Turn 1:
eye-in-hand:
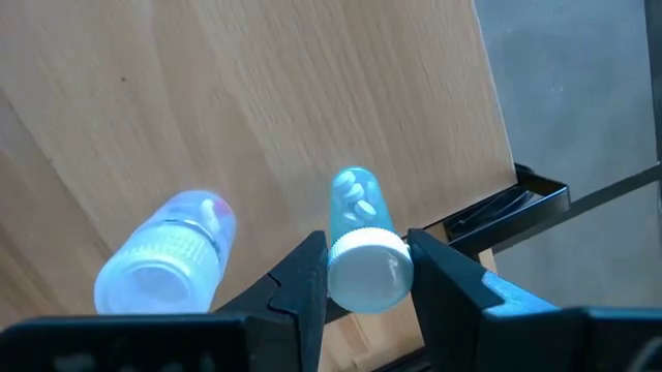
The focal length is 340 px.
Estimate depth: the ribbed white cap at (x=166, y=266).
Roughly 9.3 centimeters
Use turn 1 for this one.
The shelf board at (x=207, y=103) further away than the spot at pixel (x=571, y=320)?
Yes
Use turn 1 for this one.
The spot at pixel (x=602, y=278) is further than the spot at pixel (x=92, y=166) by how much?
Roughly 141.5 centimeters
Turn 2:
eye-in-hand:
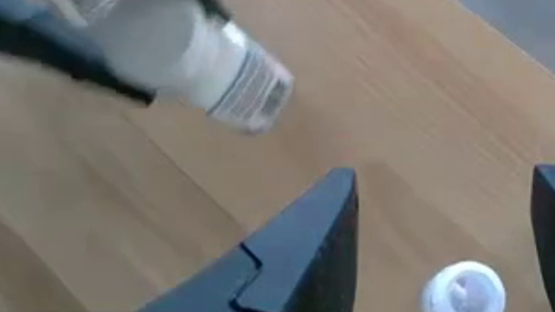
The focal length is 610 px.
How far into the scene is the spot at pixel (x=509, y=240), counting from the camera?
Roughly 33.3 centimeters
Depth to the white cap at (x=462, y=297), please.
Roughly 26.0 centimeters
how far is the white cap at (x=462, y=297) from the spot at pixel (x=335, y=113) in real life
Roughly 14.3 centimeters
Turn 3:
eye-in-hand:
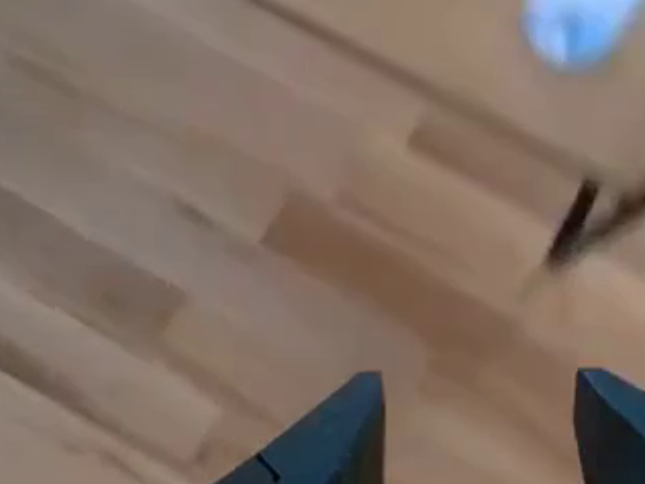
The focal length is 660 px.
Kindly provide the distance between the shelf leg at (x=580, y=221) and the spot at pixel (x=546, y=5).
Roughly 19.1 centimeters
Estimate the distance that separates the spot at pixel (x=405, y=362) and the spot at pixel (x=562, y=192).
Roughly 13.7 centimeters
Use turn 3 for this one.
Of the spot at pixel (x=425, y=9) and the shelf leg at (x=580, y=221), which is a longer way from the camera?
The shelf leg at (x=580, y=221)
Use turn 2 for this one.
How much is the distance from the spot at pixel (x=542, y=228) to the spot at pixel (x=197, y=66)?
Roughly 17.5 centimeters
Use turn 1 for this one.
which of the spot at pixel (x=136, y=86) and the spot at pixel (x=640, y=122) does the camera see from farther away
The spot at pixel (x=640, y=122)
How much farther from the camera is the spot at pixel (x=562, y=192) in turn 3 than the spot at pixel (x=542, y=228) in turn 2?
28.5 centimeters
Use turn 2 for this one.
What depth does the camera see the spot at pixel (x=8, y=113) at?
Roughly 55.0 centimeters
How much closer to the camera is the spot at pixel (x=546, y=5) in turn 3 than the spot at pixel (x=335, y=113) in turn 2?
15.0 centimeters
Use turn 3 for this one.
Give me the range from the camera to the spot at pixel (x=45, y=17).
Roughly 43.4 centimeters
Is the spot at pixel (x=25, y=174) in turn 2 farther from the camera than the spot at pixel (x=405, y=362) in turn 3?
Yes
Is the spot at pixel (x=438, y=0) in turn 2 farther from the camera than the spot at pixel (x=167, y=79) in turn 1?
Yes
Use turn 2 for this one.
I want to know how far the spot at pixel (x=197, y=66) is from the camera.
Roughly 24.7 centimeters
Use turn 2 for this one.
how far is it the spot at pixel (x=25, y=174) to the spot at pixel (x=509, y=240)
Roughly 38.4 centimeters
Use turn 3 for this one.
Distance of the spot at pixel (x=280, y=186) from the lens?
Roughly 39.8 centimeters
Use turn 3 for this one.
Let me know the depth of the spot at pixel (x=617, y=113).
Roughly 23.4 centimeters
